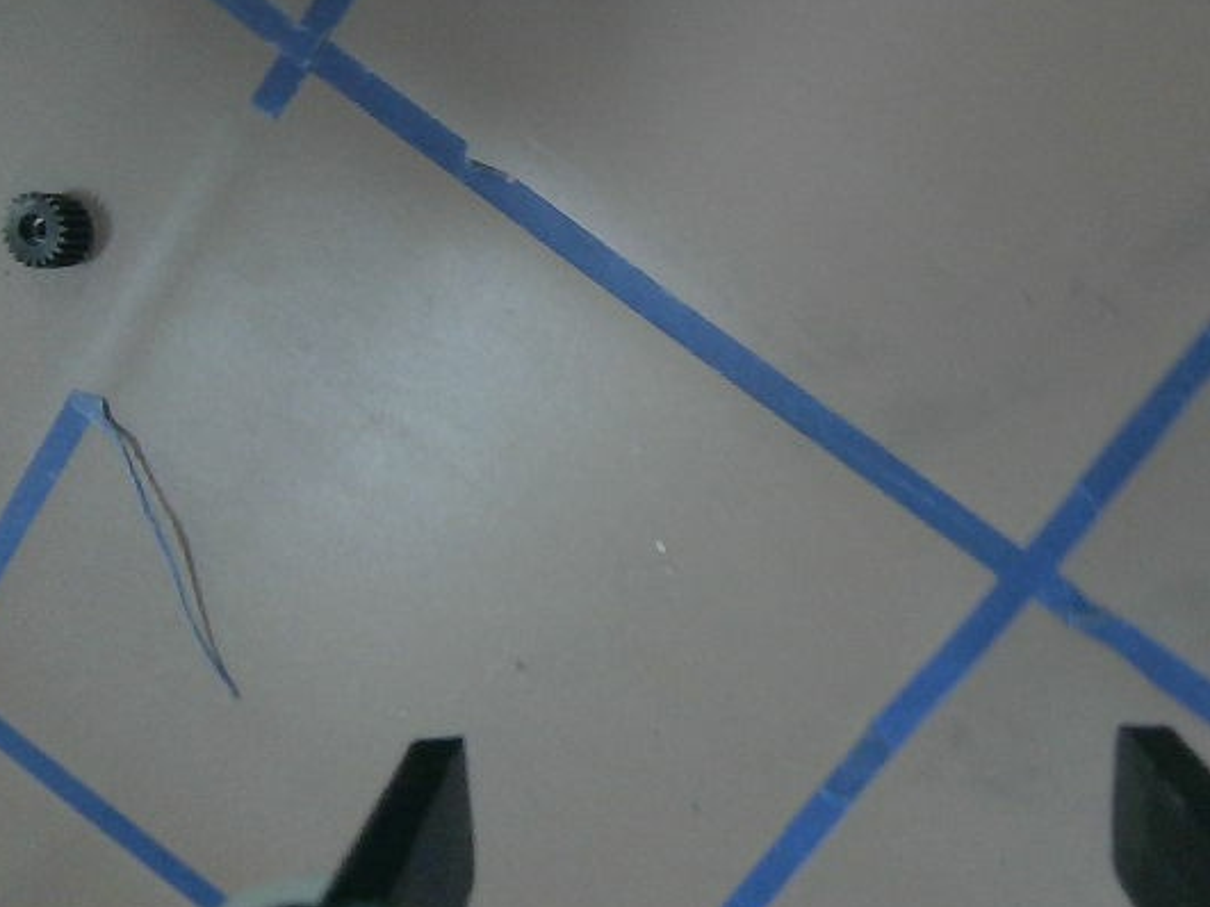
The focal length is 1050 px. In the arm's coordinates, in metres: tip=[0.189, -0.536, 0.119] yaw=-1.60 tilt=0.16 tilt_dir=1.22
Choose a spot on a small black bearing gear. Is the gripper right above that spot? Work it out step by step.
Small black bearing gear: at (51, 226)
Going straight down, the gripper lands at: (826, 567)
Error right in the picture ≈ -0.220 m
Error up in the picture ≈ 0.099 m
Picture right, in the arm's axes = (cos(yaw), sin(yaw)) = (cos(-1.60), sin(-1.60)) = (-0.029, -1.000)
Picture up, in the arm's axes = (-sin(yaw), cos(yaw)) = (1.000, -0.029)
Move = error right × picture right + error up × picture up = -0.220 × (-0.029, -1.000) + 0.099 × (1.000, -0.029) = (0.105, 0.217) m
Target = tip + move = (0.189, -0.536) + (0.105, 0.217) = (0.294, -0.319) m
Length of the move = √(0.105² + 0.217²) = 0.241 m
Lined up (within 0.02 m)? 0.241 ≥ 0.02, so no
